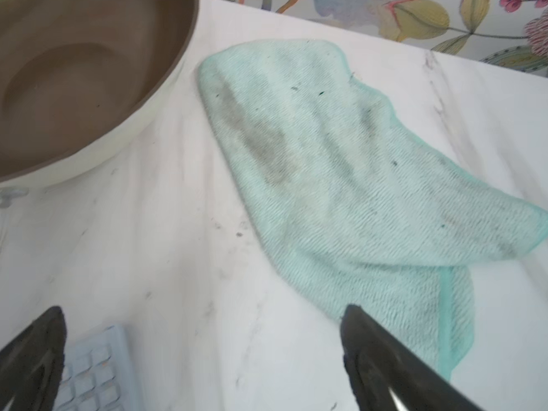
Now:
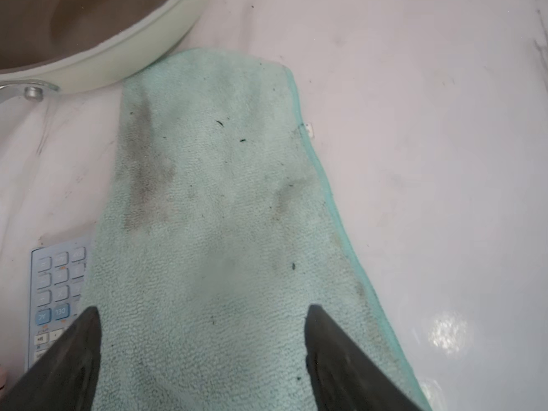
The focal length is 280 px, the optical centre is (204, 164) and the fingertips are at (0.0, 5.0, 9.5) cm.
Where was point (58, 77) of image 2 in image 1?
[32, 182]
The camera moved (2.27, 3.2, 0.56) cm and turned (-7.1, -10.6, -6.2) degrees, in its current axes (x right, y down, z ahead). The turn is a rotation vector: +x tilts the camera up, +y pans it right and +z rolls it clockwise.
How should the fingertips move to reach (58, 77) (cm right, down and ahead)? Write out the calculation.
Match in image 1: (32, 182)
Lens distortion: small, but non-square pixels can throw off triangulation
Depth ≈ 18.2 cm
Right of the camera ≈ -9.5 cm
Down from the camera ≈ -5.3 cm
Offset = (right, down, depth) - fingertips = (-9.5, -5.3, 18.2) - (0.0, 5.0, 9.5) = (-9.5, -10.3, 8.7) cm
Is that point where the fingertips would close? no
